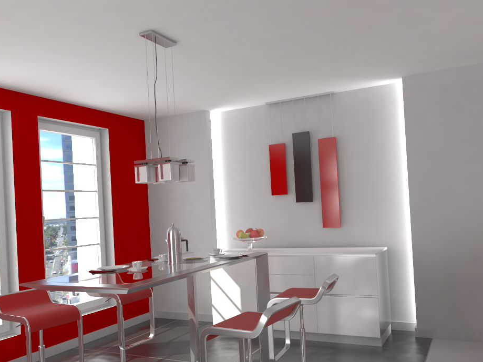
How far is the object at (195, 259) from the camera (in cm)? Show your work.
Edge pixels: (183, 260), (208, 257)
Real size ≈ 18.2 cm
Size in pixels = √((208 − 183)² + (260 − 257)²) = 25 px
Focal length ≈ 470 px
Distance from the camera = focal length × real size ÷ size in pixels = 470 × 18.2 ÷ 25 = 342.2 cm
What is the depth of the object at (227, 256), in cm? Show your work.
Edge pixels: (214, 256), (244, 256)
Real size ≈ 22.3 cm
Size in pixels = 244 − 214 = 30 px
Distance from the camera = focal length × real size ÷ size in pixels = 470 × 22.3 ÷ 30 = 349.4 cm
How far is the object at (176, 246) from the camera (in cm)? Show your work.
Edge pixels: (173, 223), (177, 263)
Real size ≈ 28.8 cm
Size in pixels = √((177 − 173)² + (263 − 223)²) = 40 px
Distance from the camera = focal length × real size ÷ size in pixels = 470 × 28.8 ÷ 40 = 338.4 cm
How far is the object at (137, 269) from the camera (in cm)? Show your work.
Edge pixels: (128, 268), (148, 267)
Real size ≈ 13.5 cm
Size in pixels = √((148 − 128)² + (268 − 267)²) = 20 px
Distance from the camera = focal length × real size ÷ size in pixels = 470 × 13.5 ÷ 20 = 317.2 cm
